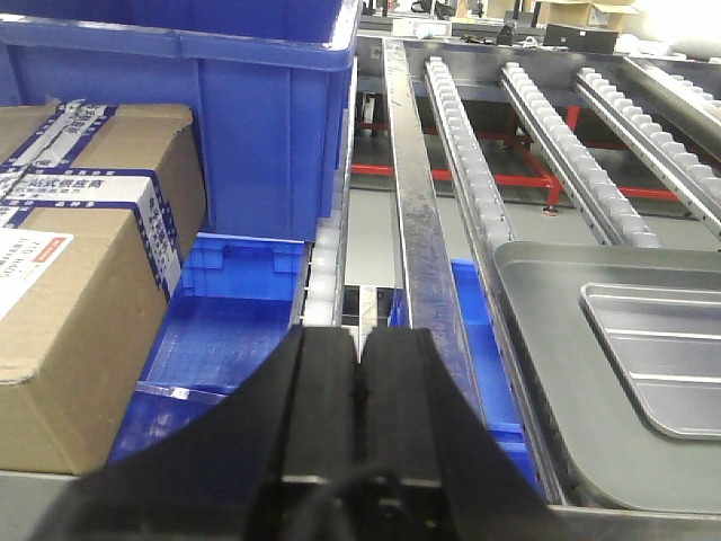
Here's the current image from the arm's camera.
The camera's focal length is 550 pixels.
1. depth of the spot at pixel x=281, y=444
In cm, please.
That's 8 cm.
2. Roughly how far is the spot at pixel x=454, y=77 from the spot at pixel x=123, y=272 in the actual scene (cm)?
Roughly 88 cm.
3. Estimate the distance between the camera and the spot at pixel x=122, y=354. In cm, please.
Somewhere near 30 cm.
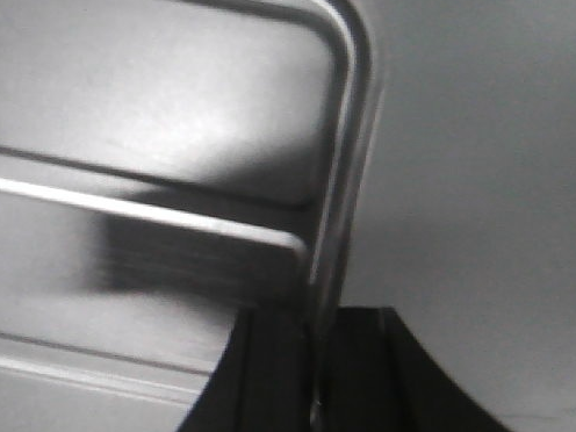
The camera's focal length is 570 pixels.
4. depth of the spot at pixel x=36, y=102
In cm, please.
That's 13 cm.
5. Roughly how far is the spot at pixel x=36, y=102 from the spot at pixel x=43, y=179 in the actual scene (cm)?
Roughly 2 cm.
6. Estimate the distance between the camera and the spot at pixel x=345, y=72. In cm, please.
Somewhere near 13 cm.
